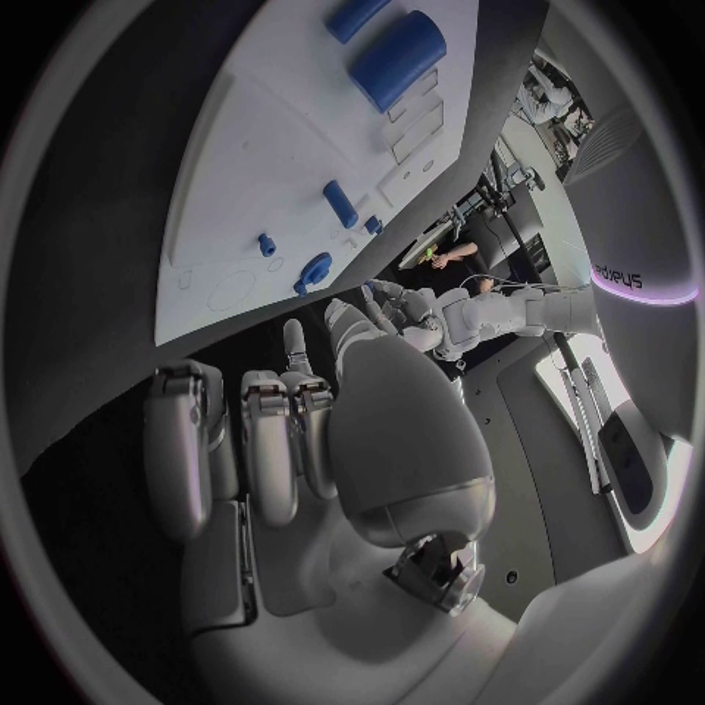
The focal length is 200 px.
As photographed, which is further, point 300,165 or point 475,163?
point 475,163

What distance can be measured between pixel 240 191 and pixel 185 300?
110mm

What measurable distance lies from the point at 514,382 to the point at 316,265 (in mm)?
2801

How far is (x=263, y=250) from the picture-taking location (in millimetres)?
148

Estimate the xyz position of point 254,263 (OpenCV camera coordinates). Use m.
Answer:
(-0.103, -0.078, 0.194)

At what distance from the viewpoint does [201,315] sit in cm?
18.8

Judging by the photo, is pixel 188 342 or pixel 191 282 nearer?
pixel 191 282

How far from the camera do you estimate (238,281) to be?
0.197 m

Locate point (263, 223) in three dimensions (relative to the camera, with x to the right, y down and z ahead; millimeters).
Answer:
(-70, -85, 141)

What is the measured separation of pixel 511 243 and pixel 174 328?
6.212 feet

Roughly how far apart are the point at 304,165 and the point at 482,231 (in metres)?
1.849

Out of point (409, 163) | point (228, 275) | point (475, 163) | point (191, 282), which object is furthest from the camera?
point (475, 163)

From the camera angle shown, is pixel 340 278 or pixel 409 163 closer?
pixel 409 163

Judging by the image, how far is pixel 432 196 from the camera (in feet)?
1.368

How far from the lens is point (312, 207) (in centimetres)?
16.9

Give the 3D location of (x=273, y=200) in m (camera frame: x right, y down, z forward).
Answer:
(-0.057, -0.093, 0.128)

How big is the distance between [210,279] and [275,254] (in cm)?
7.6

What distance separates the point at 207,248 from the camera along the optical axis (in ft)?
0.376

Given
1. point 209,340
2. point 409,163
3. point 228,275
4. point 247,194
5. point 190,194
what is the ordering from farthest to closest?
point 209,340 > point 409,163 > point 228,275 > point 247,194 > point 190,194

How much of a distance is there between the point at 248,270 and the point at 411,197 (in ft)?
1.044

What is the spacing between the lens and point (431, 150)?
0.668 ft

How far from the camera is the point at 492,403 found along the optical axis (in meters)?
2.168

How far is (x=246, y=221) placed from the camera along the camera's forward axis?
0.407 ft
